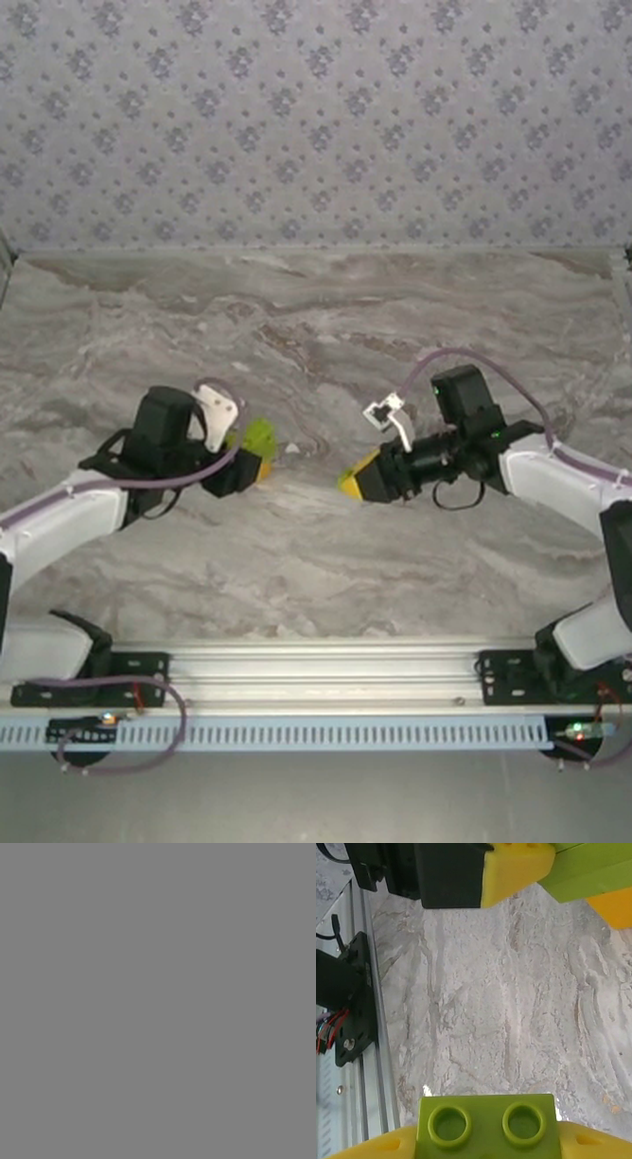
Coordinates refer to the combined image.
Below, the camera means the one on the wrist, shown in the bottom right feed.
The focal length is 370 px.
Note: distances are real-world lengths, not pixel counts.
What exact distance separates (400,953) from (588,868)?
11.52 inches

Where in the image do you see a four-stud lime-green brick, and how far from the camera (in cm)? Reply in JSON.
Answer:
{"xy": [487, 1154], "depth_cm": 7.6}

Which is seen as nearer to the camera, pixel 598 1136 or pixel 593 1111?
pixel 598 1136

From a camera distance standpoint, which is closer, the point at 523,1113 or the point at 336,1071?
the point at 523,1113

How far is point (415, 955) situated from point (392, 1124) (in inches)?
7.00

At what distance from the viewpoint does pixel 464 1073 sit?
0.927 ft

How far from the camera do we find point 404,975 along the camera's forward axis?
1.335ft

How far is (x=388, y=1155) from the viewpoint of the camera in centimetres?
7.5

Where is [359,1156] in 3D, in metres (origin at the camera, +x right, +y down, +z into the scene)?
(-0.023, 0.031, 0.074)

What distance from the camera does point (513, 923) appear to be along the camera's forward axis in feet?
1.008

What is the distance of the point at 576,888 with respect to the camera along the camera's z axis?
0.628 ft

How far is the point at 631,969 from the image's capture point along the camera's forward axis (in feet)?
0.705

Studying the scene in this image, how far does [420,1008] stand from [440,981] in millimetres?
33

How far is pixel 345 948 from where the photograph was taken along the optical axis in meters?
0.524

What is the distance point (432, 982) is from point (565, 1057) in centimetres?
17.5

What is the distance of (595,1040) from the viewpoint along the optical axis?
214 millimetres

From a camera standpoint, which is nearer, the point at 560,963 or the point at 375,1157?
the point at 375,1157

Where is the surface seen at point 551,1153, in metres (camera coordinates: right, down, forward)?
(0.016, 0.031, 0.074)
